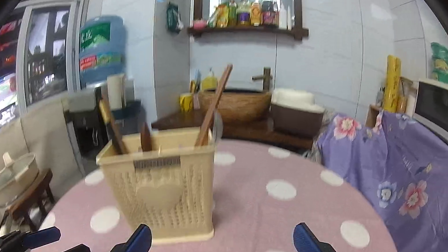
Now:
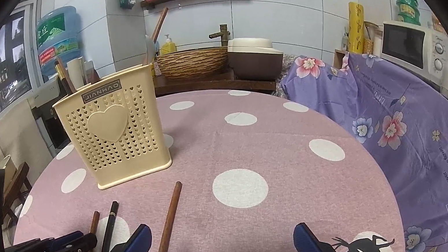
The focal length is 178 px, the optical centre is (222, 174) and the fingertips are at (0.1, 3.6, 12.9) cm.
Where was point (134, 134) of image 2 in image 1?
[185, 208]
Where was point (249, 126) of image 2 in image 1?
[288, 201]
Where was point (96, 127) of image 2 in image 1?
[146, 196]
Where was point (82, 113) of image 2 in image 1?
[131, 178]
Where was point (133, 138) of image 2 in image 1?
[182, 210]
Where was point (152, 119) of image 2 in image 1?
[206, 198]
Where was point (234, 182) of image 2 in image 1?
out of view
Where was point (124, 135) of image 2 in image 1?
[174, 207]
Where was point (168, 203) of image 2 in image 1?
out of view
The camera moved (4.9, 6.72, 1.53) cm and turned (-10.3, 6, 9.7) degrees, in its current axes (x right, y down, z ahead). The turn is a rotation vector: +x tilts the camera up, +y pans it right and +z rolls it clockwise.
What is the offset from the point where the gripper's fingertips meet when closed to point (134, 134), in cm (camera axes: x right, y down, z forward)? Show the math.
Match in image 1: (185, 208)
Lens distortion: too large to triangulate
Depth ≈ 21.2 cm
Right of the camera ≈ -11.6 cm
Down from the camera ≈ -5.3 cm
Offset = (right, down, depth) - fingertips = (-11.6, -5.3, 21.2) - (0.1, 3.6, 12.9) = (-11.7, -8.9, 8.3) cm
Would the fingertips close on that exact spot? no
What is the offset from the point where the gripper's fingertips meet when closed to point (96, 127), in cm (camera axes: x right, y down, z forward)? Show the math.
Match in image 1: (146, 196)
Lens distortion: too large to triangulate
Depth ≈ 17.8 cm
Right of the camera ≈ -16.0 cm
Down from the camera ≈ -5.9 cm
Offset = (right, down, depth) - fingertips = (-16.0, -5.9, 17.8) - (0.1, 3.6, 12.9) = (-16.1, -9.5, 4.9) cm
Would the fingertips close on that exact spot? no
